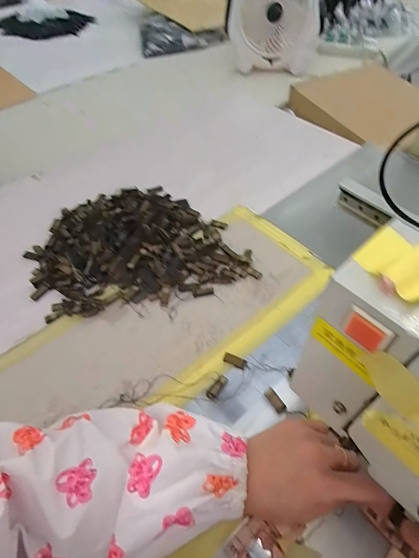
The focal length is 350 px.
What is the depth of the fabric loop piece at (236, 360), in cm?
37.8
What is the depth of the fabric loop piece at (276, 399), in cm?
34.8
